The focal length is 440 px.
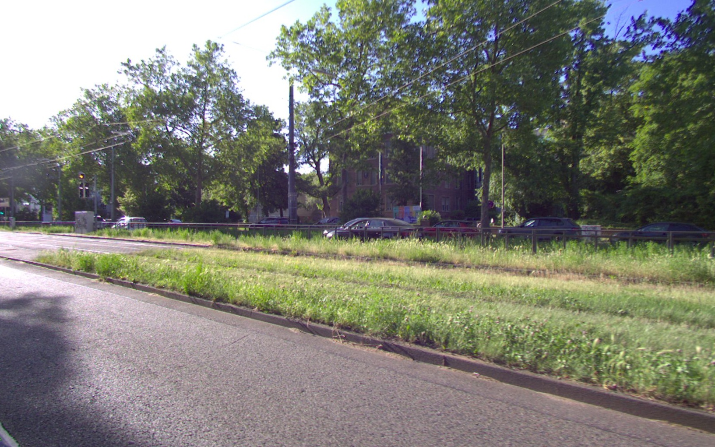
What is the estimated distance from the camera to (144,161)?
48.4 metres

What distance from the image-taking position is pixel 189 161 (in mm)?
40204

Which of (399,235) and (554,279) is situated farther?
(399,235)

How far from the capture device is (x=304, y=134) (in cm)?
6100

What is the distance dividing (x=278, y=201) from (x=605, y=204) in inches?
1461

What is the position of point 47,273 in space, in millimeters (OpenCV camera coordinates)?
(-8238, 1297, 11089)

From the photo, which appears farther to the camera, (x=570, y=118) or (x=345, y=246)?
(x=570, y=118)

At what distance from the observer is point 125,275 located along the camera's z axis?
30.9 ft

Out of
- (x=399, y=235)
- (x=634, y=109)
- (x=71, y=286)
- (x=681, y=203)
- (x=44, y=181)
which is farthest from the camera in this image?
(x=44, y=181)

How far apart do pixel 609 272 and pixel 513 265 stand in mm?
1991

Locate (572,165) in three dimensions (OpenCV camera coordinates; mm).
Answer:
(18833, -4973, 39779)

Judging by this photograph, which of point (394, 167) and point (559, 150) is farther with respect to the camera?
point (394, 167)

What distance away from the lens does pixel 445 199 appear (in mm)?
79330

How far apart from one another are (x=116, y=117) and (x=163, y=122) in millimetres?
10593

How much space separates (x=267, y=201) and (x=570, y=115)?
3519 centimetres

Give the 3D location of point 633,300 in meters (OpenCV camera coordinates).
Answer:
(4.03, 1.09, 6.75)

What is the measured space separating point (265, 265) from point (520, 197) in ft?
104

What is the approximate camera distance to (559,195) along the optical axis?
3972 cm

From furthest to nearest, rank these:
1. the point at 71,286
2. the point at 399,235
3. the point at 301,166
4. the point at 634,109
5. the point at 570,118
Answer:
the point at 301,166 > the point at 634,109 > the point at 570,118 > the point at 399,235 > the point at 71,286

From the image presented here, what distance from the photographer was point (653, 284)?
885cm

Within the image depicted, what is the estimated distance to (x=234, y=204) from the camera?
67.5 meters

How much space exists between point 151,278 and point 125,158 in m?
44.3

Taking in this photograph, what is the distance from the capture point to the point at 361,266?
1223 cm
